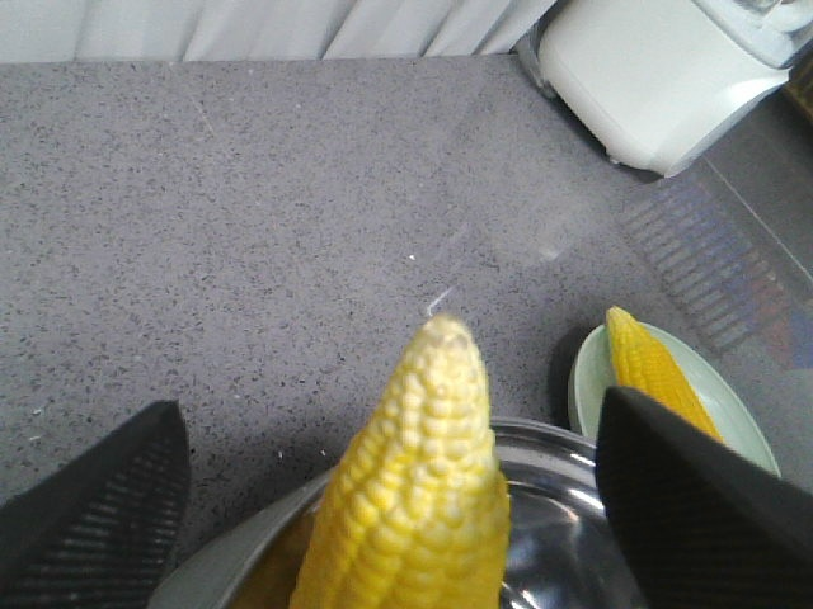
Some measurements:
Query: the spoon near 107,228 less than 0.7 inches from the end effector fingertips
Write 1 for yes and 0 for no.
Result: I can't spot any spoon.
Query: Point to the upright corn cob.
Result: 413,509
